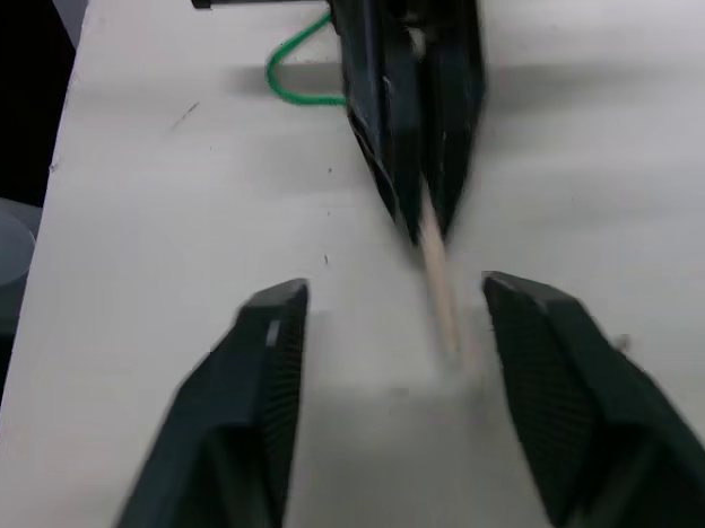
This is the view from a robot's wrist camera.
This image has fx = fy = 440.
1. Which is farther from the spot the photo was taken from, the surface at <398, 408> or the surface at <653, 398>?
A: the surface at <653, 398>
B: the surface at <398, 408>
B
2. For this photo, is the surface at <270, 494> or the surface at <436, 149> closer to the camera?
A: the surface at <436, 149>
B: the surface at <270, 494>
B
3. Please report the distance between the lens and the surface at <451, 199>.
A: 20.5 centimeters
B: 6.4 centimeters
C: 36.8 centimeters
D: 11.4 centimeters
D
4. i need the depth for the surface at <314, 214>
A: 13.9 centimeters
B: 19.6 centimeters
C: 27.5 centimeters
D: 38.7 centimeters
A
5. How much distance separates the camera from the surface at <416, 428>?
A: 11.1 centimeters
B: 16.7 centimeters
A
